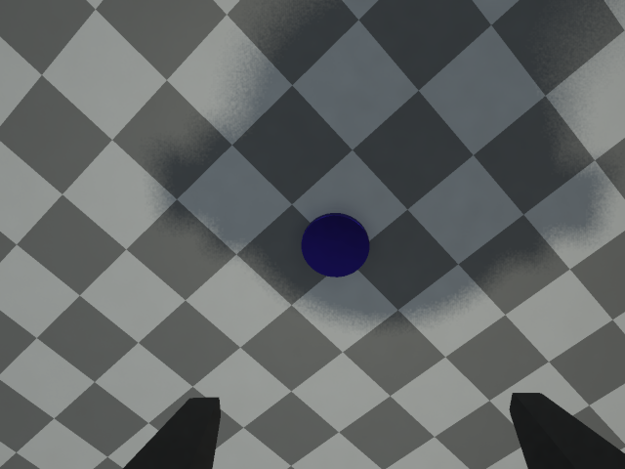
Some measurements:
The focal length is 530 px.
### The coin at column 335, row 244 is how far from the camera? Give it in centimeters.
Approximately 15.6 centimeters.

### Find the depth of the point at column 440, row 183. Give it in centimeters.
Approximately 14.8 centimeters.

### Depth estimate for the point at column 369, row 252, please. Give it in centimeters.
Approximately 15.8 centimeters.

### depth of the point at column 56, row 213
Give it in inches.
Approximately 6.3 inches.

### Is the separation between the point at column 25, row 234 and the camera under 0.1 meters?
No.

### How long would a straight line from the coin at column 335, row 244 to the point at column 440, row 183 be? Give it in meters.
Approximately 0.035 meters.

